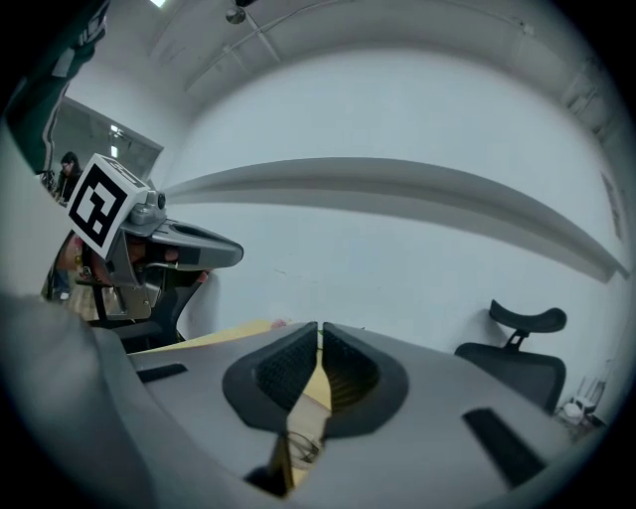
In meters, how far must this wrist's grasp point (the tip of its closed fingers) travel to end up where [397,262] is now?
0.528

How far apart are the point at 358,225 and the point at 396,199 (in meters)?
0.191

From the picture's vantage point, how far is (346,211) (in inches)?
24.57

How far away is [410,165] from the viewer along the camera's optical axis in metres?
0.433

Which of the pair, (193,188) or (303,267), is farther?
(193,188)

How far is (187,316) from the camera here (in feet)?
3.107

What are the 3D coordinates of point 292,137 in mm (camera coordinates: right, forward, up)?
(-126, 586, 518)

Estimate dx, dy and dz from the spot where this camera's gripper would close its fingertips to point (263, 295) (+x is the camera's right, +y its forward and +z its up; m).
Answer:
(-0.276, 0.607, -0.170)

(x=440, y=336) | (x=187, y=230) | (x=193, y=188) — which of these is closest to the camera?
(x=187, y=230)

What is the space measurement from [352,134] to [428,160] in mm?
300

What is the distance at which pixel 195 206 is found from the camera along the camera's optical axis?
1.045m

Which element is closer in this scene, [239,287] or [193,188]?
[239,287]

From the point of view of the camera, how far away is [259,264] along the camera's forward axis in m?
0.739

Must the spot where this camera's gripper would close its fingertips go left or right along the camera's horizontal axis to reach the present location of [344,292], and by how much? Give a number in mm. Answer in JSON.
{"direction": "right", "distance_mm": 104}

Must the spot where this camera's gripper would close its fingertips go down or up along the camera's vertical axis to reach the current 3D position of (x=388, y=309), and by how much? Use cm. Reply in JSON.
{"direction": "down", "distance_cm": 17.1}

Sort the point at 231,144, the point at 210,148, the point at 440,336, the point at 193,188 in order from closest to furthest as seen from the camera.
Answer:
1. the point at 440,336
2. the point at 231,144
3. the point at 210,148
4. the point at 193,188

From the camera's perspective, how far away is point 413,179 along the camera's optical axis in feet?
1.638

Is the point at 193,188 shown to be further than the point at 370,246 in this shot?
Yes

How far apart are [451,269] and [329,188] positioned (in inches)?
24.20

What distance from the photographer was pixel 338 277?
0.606 metres

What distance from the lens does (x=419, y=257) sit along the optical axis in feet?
1.683

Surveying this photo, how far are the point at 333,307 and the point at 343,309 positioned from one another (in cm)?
4.2

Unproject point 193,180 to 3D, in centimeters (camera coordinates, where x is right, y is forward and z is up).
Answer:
(-98.7, 90.1, 55.2)

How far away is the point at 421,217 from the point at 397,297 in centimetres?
33.0

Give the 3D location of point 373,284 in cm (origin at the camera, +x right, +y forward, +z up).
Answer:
(20.5, 56.0, -13.0)

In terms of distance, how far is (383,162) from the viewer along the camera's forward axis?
1.524 ft

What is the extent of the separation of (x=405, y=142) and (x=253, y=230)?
0.801 metres
